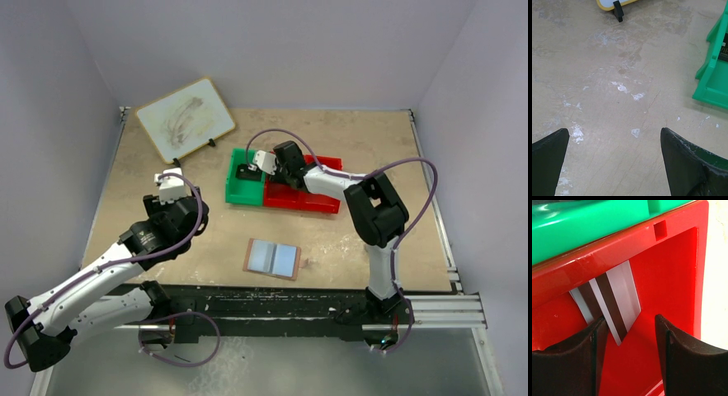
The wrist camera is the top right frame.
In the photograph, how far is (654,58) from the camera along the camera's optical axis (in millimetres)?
372

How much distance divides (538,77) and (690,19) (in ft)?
1.147

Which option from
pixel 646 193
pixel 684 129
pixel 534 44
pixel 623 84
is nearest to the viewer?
pixel 646 193

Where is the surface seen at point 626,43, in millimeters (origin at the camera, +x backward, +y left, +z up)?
(-383, 7, 118)

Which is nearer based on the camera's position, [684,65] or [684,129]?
[684,129]

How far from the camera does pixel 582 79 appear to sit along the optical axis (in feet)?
1.185

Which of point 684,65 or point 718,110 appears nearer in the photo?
point 718,110

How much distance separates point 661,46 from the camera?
0.379 meters

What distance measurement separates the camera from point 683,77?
35.9 cm

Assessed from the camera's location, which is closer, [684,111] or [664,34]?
[684,111]

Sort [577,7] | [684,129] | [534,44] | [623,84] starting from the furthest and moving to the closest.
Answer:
1. [577,7]
2. [534,44]
3. [623,84]
4. [684,129]

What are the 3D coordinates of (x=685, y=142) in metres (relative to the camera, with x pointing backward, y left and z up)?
(-0.108, -0.034, -0.027)

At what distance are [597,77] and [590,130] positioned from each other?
0.107 m

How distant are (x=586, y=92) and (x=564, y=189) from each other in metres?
0.182

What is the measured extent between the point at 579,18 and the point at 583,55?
0.097 metres

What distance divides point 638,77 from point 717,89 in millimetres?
155

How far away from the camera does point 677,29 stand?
390mm

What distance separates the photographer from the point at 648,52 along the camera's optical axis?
376 millimetres

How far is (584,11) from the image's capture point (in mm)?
409

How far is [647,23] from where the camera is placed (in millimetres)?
396

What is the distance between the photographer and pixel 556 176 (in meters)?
0.117

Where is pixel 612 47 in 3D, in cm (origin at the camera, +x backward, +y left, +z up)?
(-38.1, 3.8, 10.8)

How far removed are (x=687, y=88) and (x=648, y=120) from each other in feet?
0.329
